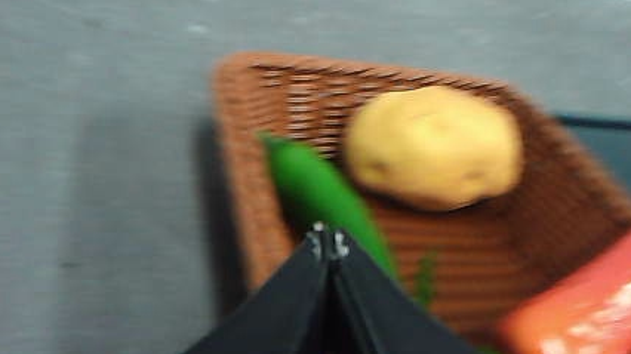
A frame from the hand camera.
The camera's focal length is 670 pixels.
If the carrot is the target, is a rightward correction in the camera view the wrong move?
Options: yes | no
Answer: no
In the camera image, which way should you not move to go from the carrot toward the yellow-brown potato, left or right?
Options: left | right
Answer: right
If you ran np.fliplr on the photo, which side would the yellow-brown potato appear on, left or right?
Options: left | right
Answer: left
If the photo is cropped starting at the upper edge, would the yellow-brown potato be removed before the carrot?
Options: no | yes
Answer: yes
